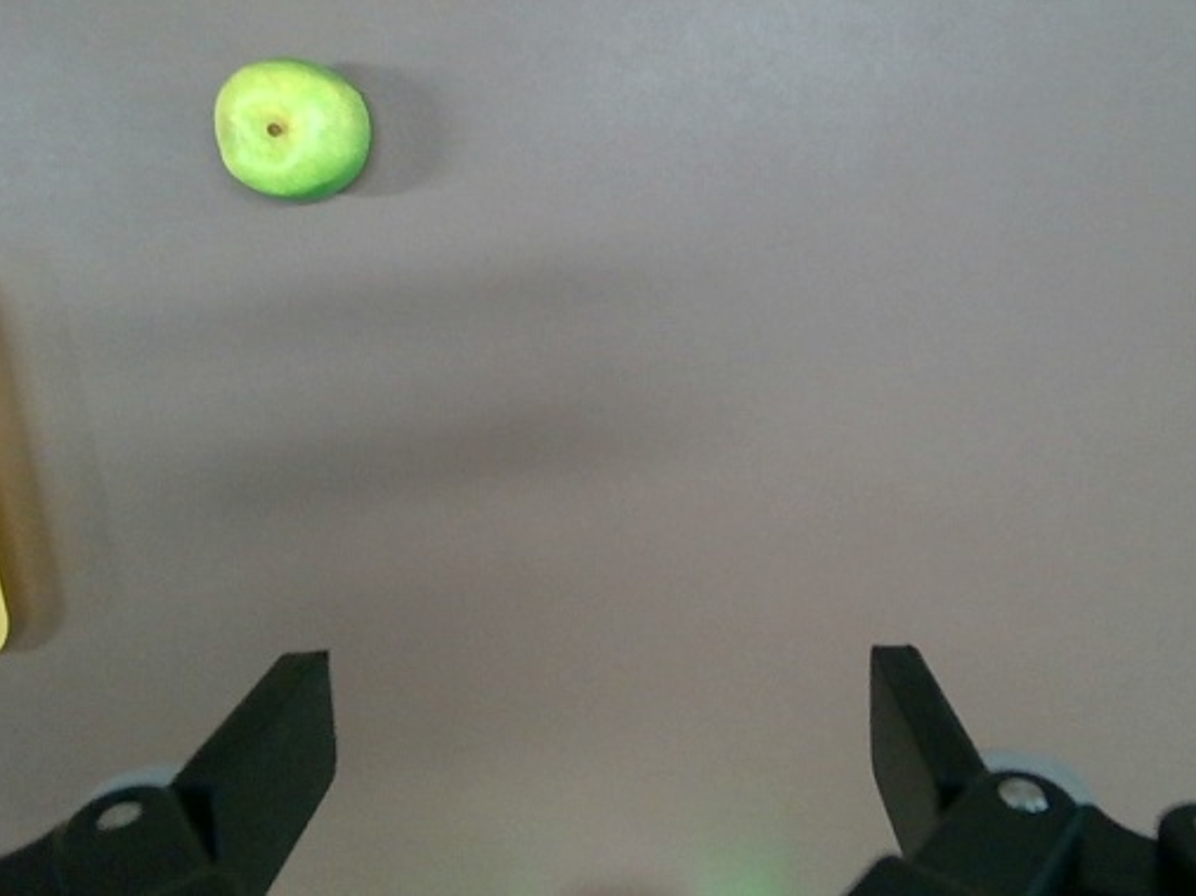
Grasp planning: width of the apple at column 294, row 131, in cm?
About 8.2cm across.
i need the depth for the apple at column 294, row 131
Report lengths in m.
That's 0.492m.
